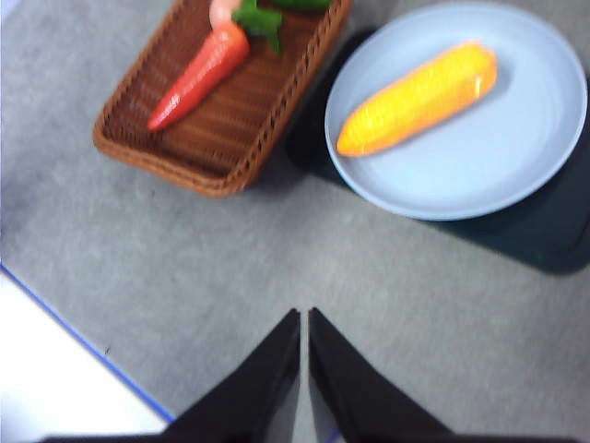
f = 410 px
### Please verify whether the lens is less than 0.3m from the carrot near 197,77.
Nope

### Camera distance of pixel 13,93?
Approximately 0.596m

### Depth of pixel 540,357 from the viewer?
Approximately 0.280m

